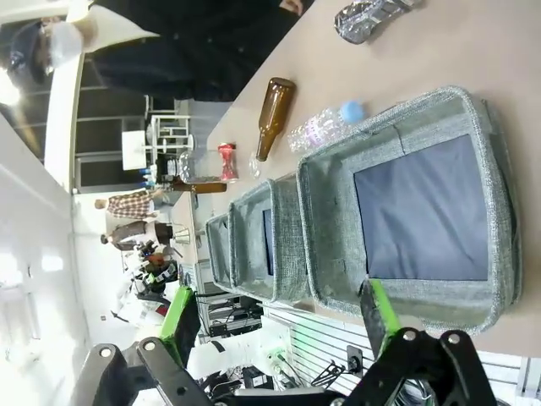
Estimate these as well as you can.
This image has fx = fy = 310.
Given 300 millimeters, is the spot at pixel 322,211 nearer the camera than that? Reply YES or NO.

NO

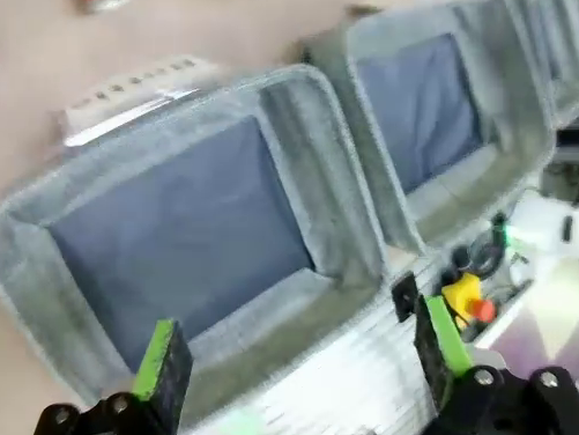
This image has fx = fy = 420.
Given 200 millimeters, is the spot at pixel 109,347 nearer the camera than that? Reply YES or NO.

NO

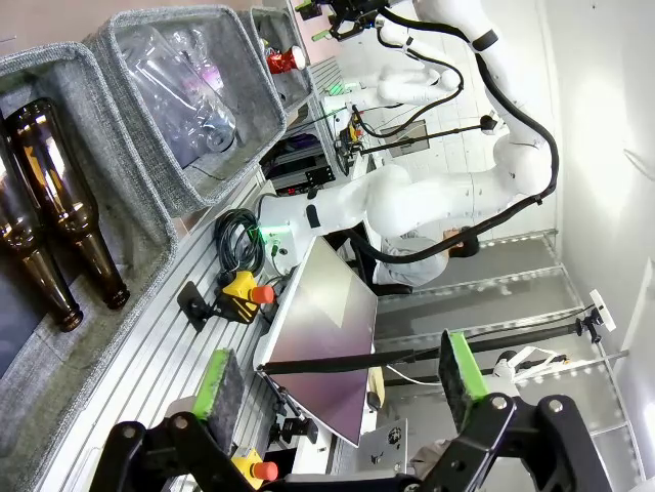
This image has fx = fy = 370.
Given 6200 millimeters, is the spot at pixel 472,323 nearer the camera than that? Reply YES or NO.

YES

